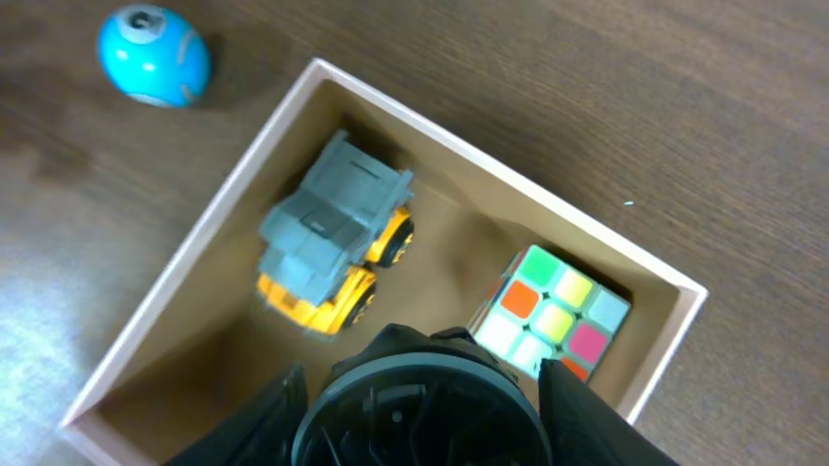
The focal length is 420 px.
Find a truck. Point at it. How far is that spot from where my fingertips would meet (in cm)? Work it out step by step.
Where the fingertips would meet: at (409, 385), depth: about 9.5 cm
Truck: at (338, 228), depth: about 20.4 cm
Forward = object depth - fingertip depth = 20.4 - 9.5 = 10.9 cm
Right of the fingertips: about -3.5 cm
Down from the fingertips: about -3.6 cm
Total distance = sqrt(forward^2 + right^2 + down^2) = sqrt(10.9^2 + (-3.5)^2 + (-3.6)^2) = 12.0 cm
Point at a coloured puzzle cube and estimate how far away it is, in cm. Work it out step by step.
Location: (553, 315)
Edge pixels: (498, 288), (602, 353)
Apparent size = sqrt((602 - 498)^2 + (353 - 288)^2) = 123 px
Real size: about 5.8 cm
Distance from the camera = focal length * real size / apparent size = 420 * 5.8 / 123 = 19.8 cm
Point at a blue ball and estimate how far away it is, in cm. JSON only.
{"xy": [153, 56], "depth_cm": 24.9}
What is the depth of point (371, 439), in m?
0.08
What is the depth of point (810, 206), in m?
0.26
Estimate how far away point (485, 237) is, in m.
0.27
